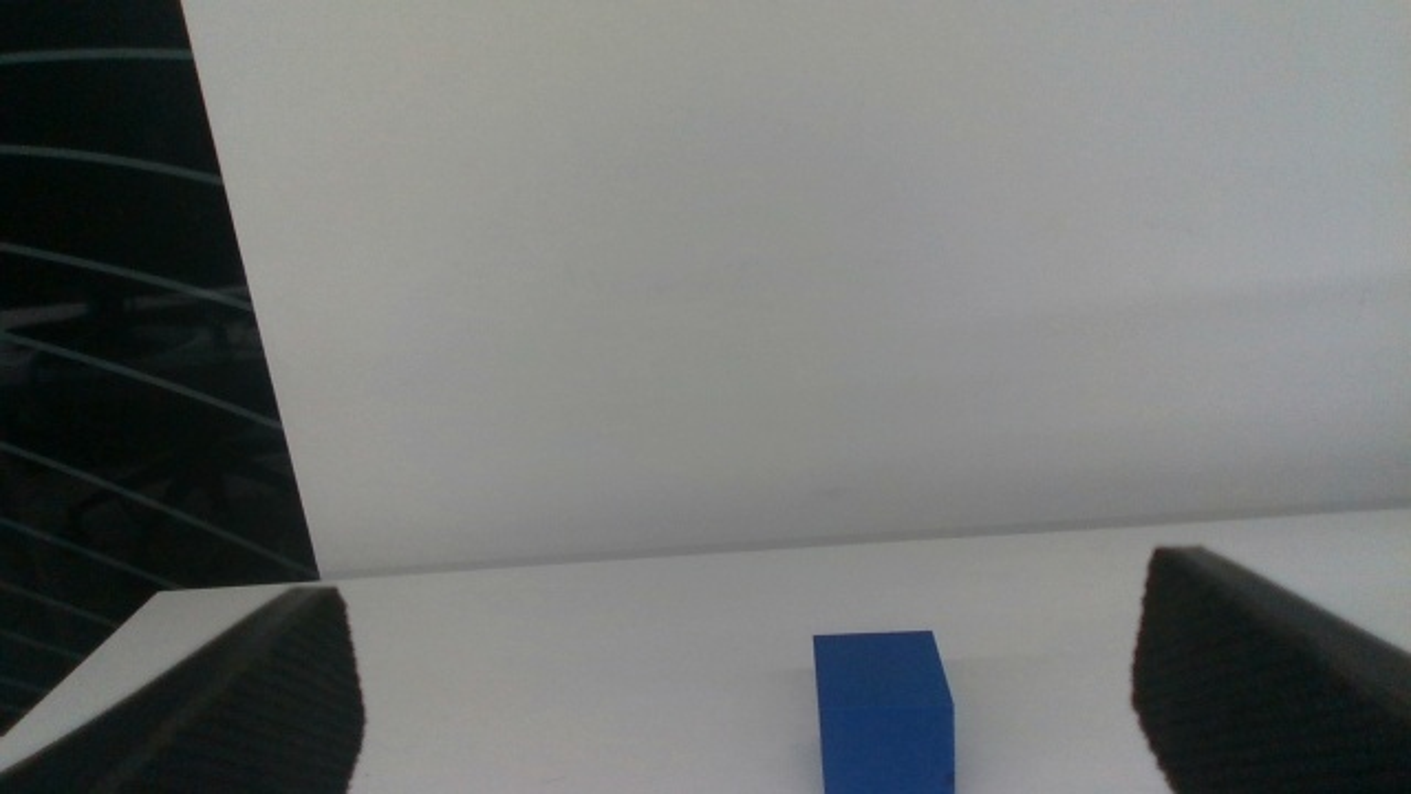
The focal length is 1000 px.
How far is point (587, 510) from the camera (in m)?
0.630
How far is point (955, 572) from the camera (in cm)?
54.5
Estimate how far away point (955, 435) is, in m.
0.612
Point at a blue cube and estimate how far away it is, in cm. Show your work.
Location: (885, 691)
Endpoints: (821, 716), (953, 711)
Apparent size = √((953 - 821)² + (716 - 711)²) = 132 px
True size ≈ 4.7 cm
Depth = focal length × true size / apparent size = 1000 × 4.7 / 132 = 35.6 cm
